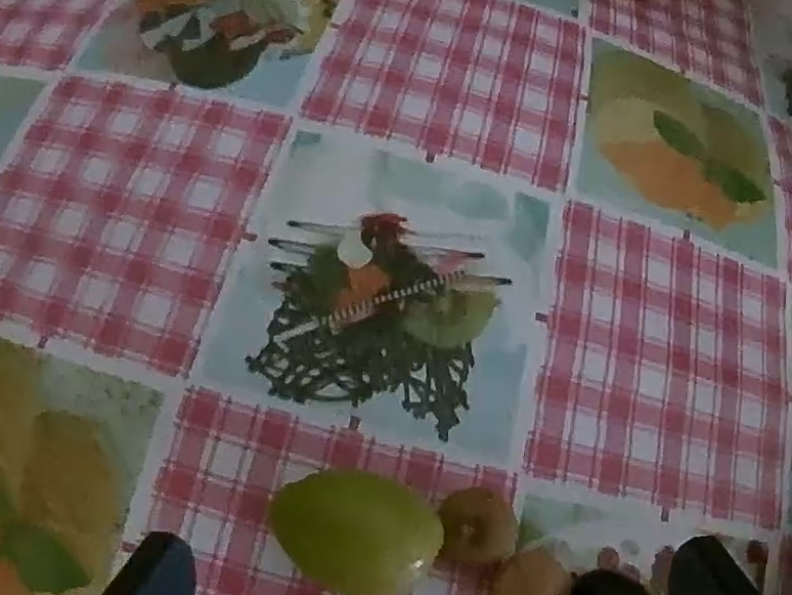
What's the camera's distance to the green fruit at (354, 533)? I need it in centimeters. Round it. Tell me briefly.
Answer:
The range from the camera to the green fruit at (354, 533) is 17 cm.
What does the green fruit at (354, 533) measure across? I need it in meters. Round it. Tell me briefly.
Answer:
The width across the green fruit at (354, 533) works out to 0.05 m.
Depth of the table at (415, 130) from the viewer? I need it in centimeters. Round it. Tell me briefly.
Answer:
The camera sees the table at (415, 130) at a depth of 26 cm.
